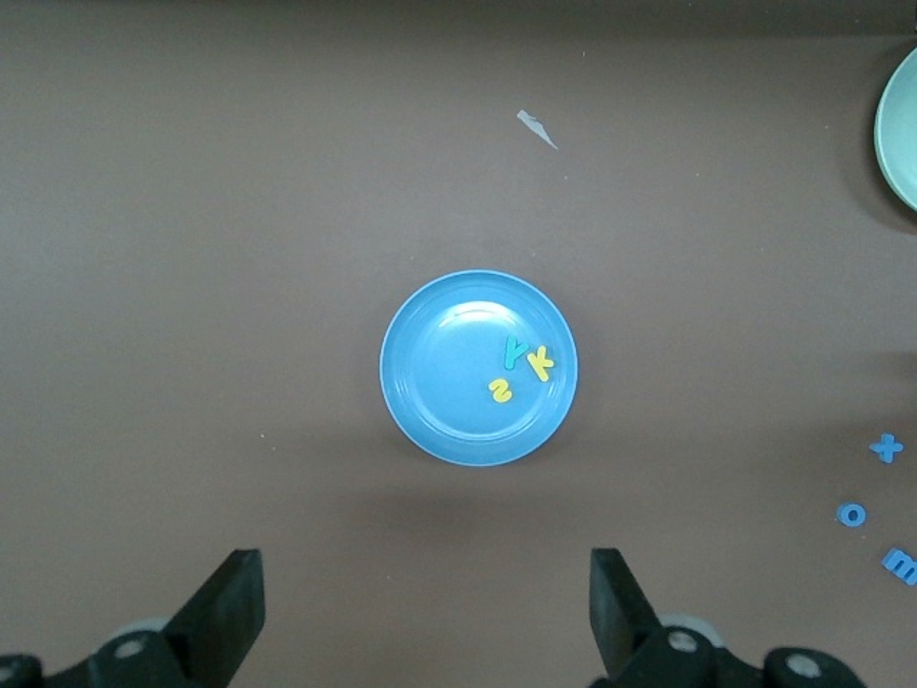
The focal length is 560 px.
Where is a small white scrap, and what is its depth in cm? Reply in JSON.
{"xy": [523, 115], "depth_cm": 56.8}
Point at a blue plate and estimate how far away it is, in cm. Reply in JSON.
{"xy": [479, 350], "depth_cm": 57.3}
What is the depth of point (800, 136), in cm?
56.4
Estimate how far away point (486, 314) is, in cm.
57.0
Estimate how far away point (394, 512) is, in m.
0.59
